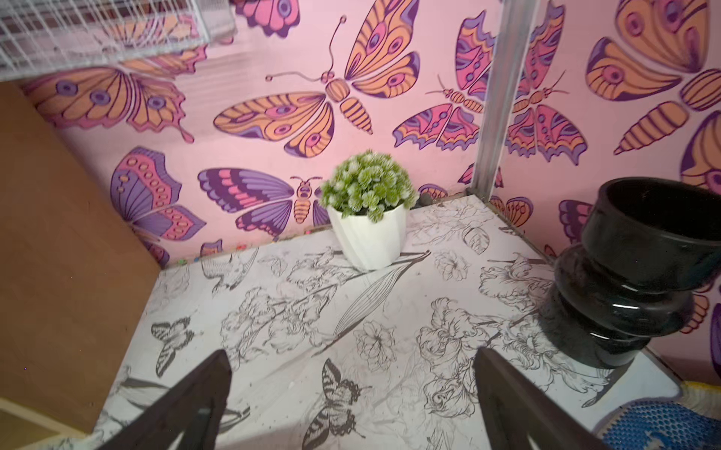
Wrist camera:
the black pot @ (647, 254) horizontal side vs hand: Right.
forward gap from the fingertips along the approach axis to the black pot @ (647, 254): 0.111 meters.
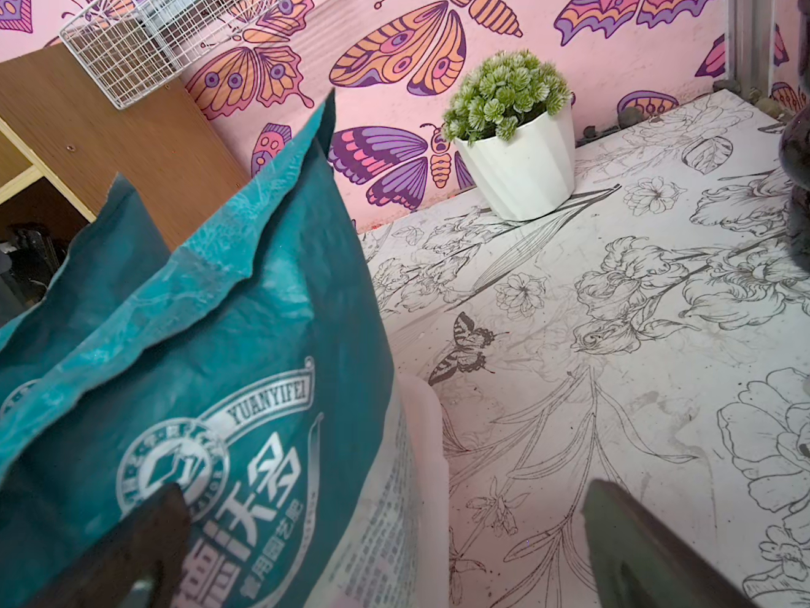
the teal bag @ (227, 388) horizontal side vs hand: Left.
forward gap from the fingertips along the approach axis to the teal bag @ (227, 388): 0.013 meters.
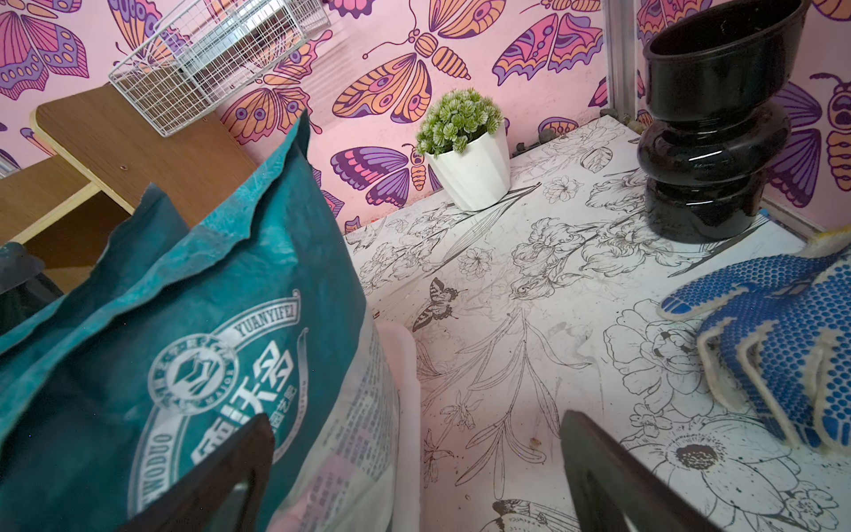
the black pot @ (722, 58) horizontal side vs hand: Right.
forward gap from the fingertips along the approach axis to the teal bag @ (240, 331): 0.029 meters.
